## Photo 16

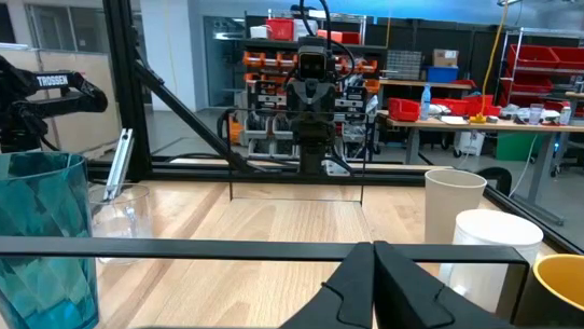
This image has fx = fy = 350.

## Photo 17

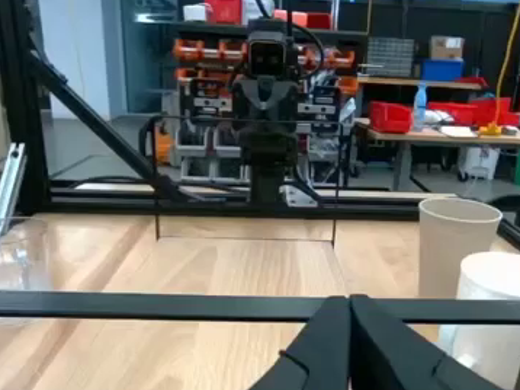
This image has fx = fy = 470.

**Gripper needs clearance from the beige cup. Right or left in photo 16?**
left

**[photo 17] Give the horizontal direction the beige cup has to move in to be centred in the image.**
left

